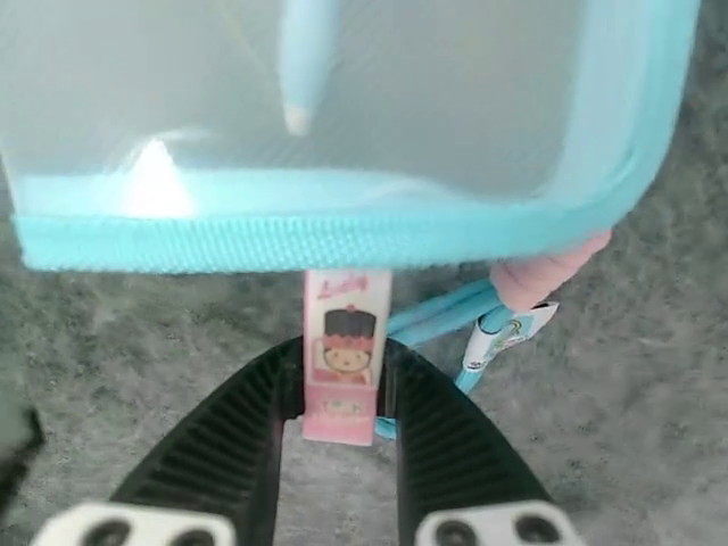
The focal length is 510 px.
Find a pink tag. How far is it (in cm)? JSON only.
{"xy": [339, 382], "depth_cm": 11.9}
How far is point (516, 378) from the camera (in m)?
0.189
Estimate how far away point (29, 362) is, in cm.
19.6
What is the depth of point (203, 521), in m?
0.074
